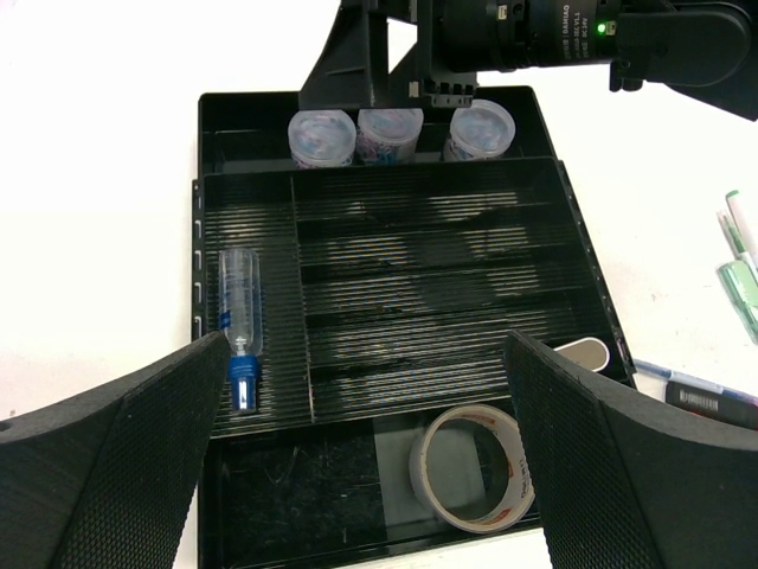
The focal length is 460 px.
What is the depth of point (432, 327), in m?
0.396
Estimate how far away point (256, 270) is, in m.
0.377
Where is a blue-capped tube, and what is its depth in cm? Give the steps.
Pixel: (239, 313)
Opposite edges: (238, 249), (243, 411)
Span in pixels = sqrt((243 - 238)^2 + (411 - 249)^2) = 162 px
Physical span: about 12.8 cm
Distance from the camera = focal length * physical span / span in pixels = 460 * 12.8 / 162 = 36.3 cm
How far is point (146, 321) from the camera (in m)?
0.375
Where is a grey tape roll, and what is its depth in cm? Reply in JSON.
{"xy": [473, 466], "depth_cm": 35.9}
